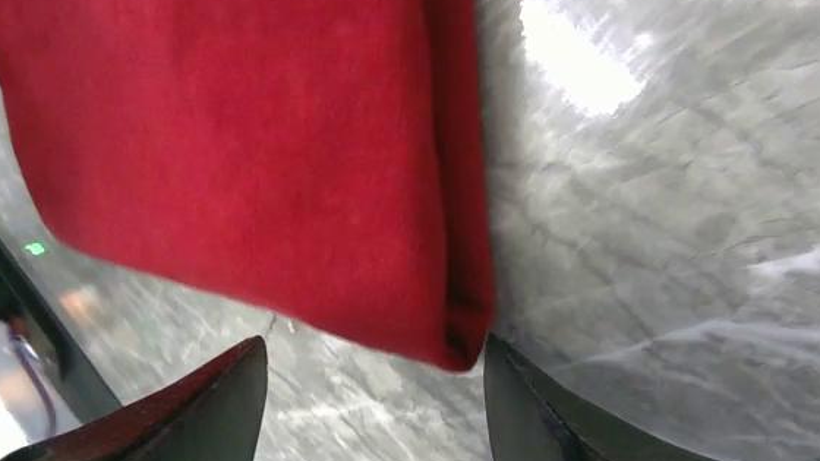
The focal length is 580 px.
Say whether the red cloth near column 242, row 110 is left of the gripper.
Yes
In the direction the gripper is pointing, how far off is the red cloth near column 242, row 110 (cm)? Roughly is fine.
5 cm
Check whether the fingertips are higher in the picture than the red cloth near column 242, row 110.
No
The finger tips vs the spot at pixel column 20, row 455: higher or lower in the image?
Higher
